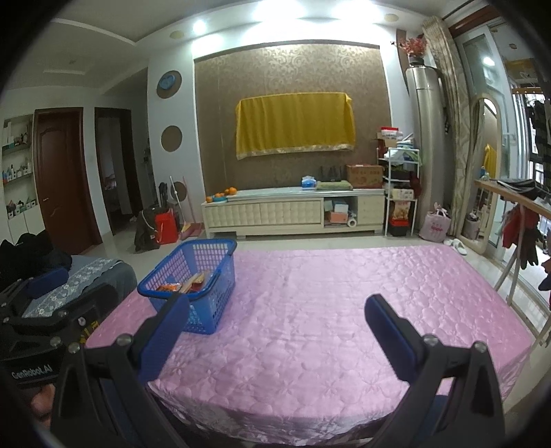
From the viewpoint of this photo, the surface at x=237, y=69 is 1.70 m away.
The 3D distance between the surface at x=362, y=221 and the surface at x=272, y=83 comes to 1.63 m.
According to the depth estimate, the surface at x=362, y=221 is 1.83 m from the camera.
